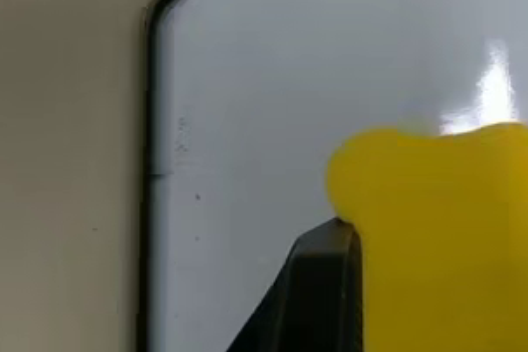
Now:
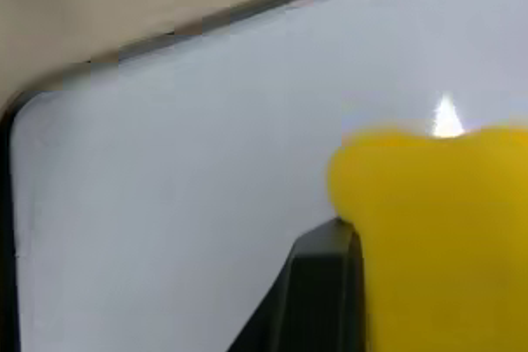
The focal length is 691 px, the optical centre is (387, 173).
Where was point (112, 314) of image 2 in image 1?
[231, 258]
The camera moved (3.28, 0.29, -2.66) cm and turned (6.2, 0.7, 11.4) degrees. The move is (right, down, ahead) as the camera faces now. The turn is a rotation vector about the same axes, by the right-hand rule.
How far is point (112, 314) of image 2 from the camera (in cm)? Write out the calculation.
Same point in image 1: (231, 258)
Lens distortion: small
With the camera's turn undone = (231, 258) rotated by (-6.2, -0.7, -11.4) degrees = (247, 366)
Shift in x = 247 − 112 = 135 px
Pixels from centre = 247 − 387 = -140 px
Depth = (focal length × move right − pixels from centre × move ahead) ÷ shift = (691 × 3.28 − (-140) × (-2.66)) ÷ 135 = (2266.48 − 372.4) ÷ 135 = 1894.08 ÷ 135 = 14.0 cm
